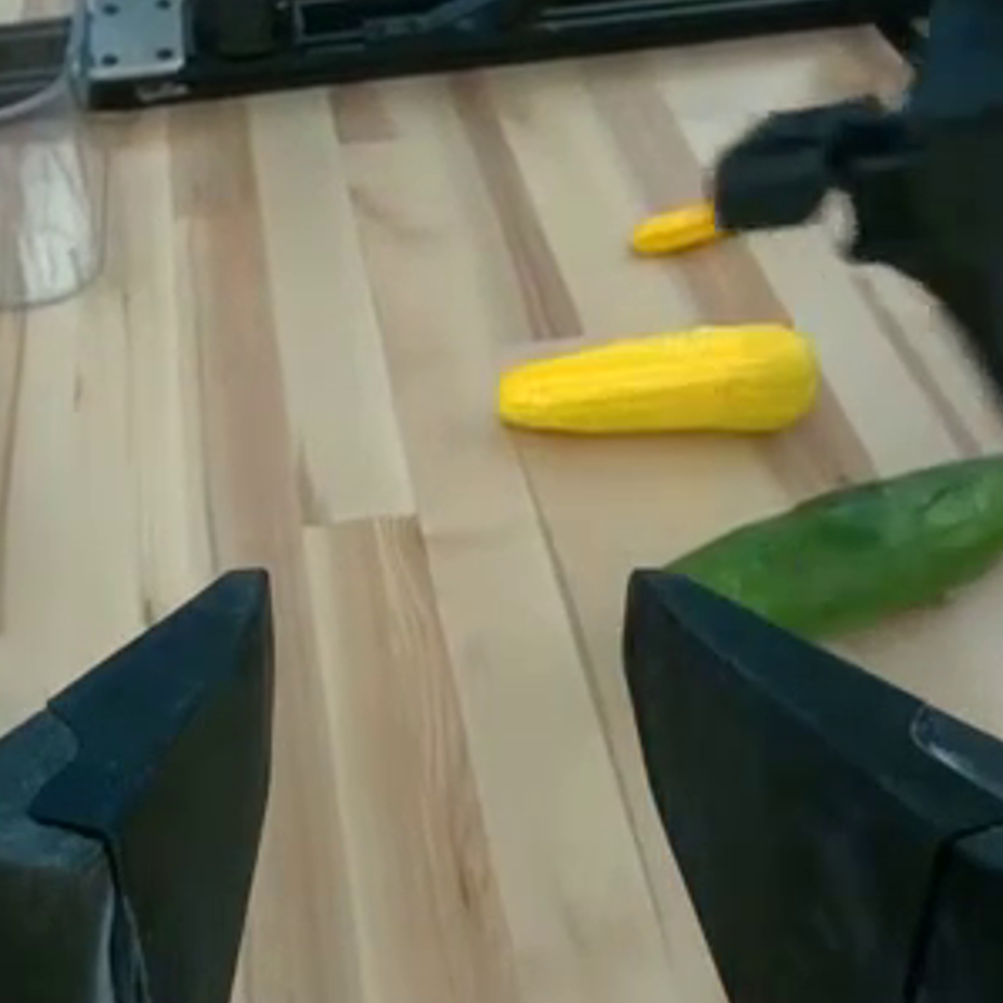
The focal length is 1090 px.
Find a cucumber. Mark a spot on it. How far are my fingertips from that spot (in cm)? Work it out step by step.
Where the fingertips would meet: at (450, 626), depth ≈ 11.0 cm
Cucumber: at (853, 541), depth ≈ 35.5 cm
Forward = object depth − fingertip depth = 35.5 − 11.0 = 24.5 cm
Right of the fingertips ≈ 15.6 cm
Down from the fingertips ≈ 1.6 cm
Total distance = √(forward² + right² + down²) = √(24.5² + 15.6² + 1.6²) = 29.1 cm
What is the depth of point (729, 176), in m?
0.29
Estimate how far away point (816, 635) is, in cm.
35.8
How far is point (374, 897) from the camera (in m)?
0.32
